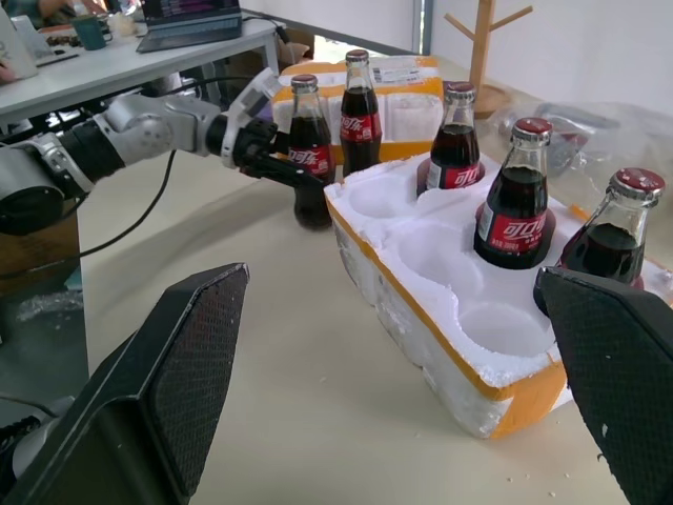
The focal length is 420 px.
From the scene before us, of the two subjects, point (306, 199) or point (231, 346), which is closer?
point (231, 346)

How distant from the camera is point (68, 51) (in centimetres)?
143.3

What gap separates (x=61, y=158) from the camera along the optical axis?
40.1 centimetres

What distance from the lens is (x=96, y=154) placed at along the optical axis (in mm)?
415

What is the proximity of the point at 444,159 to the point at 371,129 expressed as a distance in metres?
0.137

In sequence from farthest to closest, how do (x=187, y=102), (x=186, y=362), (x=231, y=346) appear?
(x=187, y=102)
(x=231, y=346)
(x=186, y=362)

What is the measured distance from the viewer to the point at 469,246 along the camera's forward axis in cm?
35.5

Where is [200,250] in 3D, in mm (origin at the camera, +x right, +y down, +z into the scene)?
(-166, -3, 513)

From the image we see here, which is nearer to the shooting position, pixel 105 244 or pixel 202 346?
pixel 202 346

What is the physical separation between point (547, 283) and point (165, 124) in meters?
0.426

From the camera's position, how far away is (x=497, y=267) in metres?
0.342

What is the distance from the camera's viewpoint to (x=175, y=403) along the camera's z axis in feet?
0.211

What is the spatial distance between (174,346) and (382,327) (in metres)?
0.345

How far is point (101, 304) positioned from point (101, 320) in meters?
0.024

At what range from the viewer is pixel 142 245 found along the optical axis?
530 millimetres

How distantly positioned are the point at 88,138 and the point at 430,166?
34.0 centimetres

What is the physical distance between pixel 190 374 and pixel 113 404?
0.047 feet

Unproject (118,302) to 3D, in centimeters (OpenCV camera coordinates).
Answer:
(-24.2, 5.5, 46.2)

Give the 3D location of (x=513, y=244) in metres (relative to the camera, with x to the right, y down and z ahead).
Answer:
(0.142, -0.007, 0.330)

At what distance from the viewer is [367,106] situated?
47.9 cm

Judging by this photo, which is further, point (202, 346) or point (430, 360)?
point (430, 360)

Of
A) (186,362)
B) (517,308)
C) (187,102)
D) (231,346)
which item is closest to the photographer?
(186,362)

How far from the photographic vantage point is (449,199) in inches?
15.08
